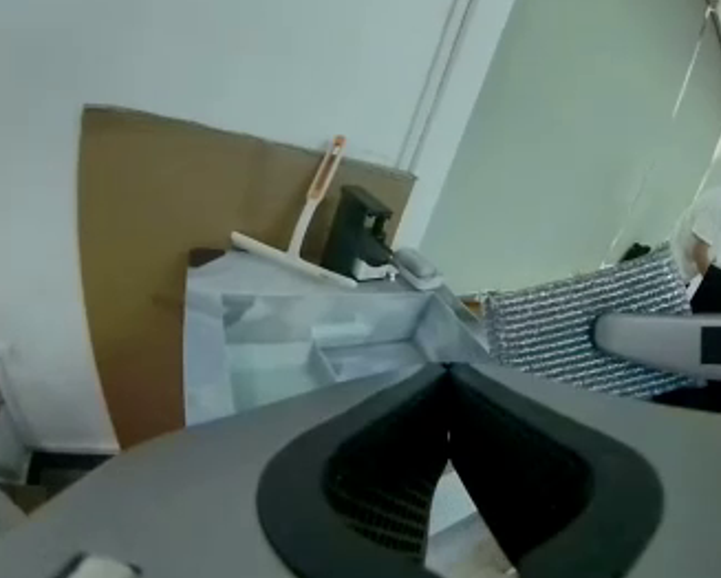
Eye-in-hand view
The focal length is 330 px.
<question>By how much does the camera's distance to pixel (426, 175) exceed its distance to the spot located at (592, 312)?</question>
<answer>Around 21.0 inches.</answer>
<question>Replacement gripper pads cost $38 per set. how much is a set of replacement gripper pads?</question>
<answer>A set of replacement gripper pads costs $38.</answer>
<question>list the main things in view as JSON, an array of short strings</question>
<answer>["squeegee", "brown panel", "black dispenser-like object", "light grey divided bin", "silver textured sheet", "black gripper fingers"]</answer>
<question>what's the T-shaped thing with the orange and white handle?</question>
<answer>It looks like a squeegee.</answer>
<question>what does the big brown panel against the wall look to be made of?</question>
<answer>Cardboard, by the look of it</answer>
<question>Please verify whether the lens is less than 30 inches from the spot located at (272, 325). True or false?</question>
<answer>True.</answer>
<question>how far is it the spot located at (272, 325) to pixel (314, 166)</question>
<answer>Around 11.5 inches.</answer>
